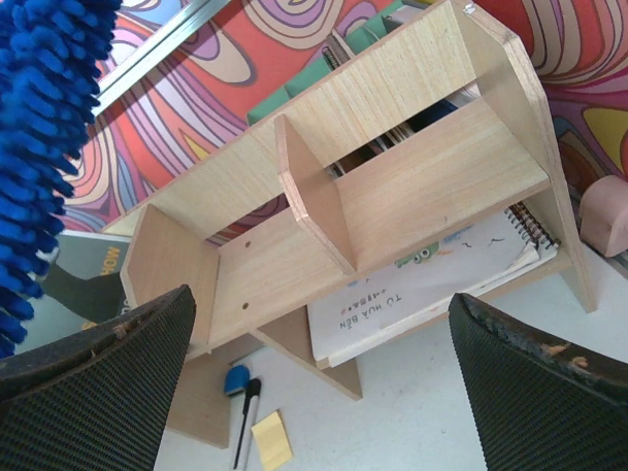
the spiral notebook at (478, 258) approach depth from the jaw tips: 0.201m
